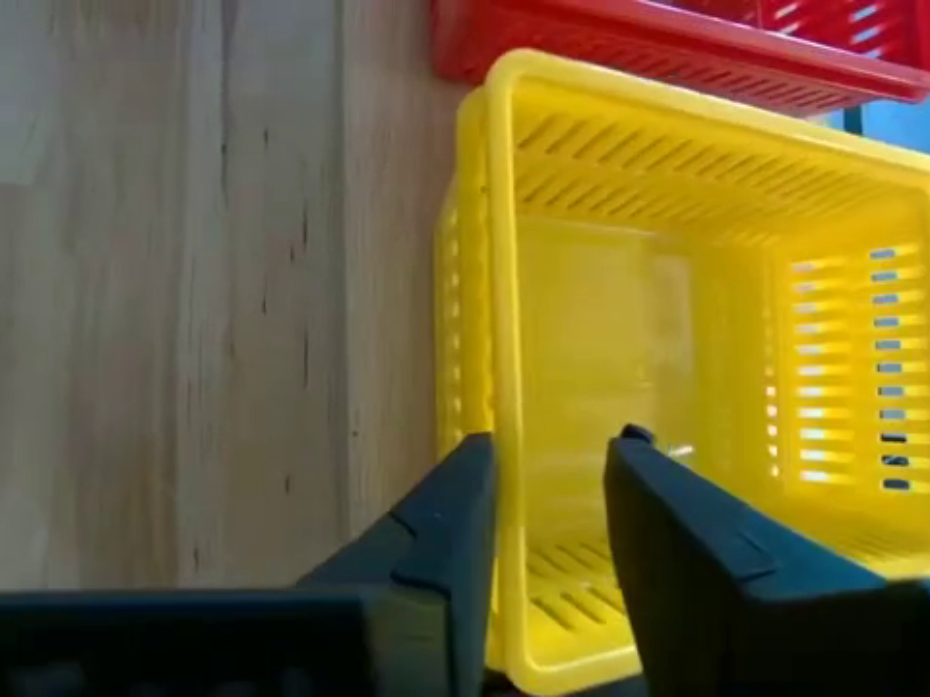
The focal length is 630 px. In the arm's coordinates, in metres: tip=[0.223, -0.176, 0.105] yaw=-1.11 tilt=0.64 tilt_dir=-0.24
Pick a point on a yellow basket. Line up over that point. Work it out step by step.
Yellow basket: at (708, 262)
Where the gripper would land: (371, 440)
Gap right in the picture: about 0.122 m
Gap up in the picture: about 0.069 m
Picture right, in the arm's axes = (cos(yaw), sin(yaw)) = (cos(-1.11), sin(-1.11)) = (0.445, -0.896)
Picture up, in the arm's axes = (-sin(yaw), cos(yaw)) = (0.896, 0.445)
Move = gap right * picture right + gap up * picture up = 0.122 * (0.445, -0.896) + 0.069 * (0.896, 0.445) = (0.116, -0.079) m
New position = tip + move = (0.223, -0.176) + (0.116, -0.079) = (0.339, -0.255) m
Length of the move = sqrt(0.116^2 + (-0.079)^2) = 0.140 m
Already lined up (within 0.02 m)? 0.140 >= 0.02, so no
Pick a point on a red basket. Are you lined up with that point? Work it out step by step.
Red basket: at (799, 57)
Where the gripper would land: (371, 440)
Gap right in the picture: about 0.119 m
Gap up in the picture: about 0.126 m
Picture right, in the arm's axes = (cos(yaw), sin(yaw)) = (cos(-1.11), sin(-1.11)) = (0.445, -0.896)
Picture up, in the arm's axes = (-sin(yaw), cos(yaw)) = (0.896, 0.445)
Move = gap right * picture right + gap up * picture up = 0.119 * (0.445, -0.896) + 0.126 * (0.896, 0.445) = (0.166, -0.051) m
New position = tip + move = (0.223, -0.176) + (0.166, -0.051) = (0.389, -0.227) m
Length of the move = sqrt(0.166^2 + (-0.051)^2) = 0.174 m
Lined up (within 0.02 m)? 0.174 >= 0.02, so no
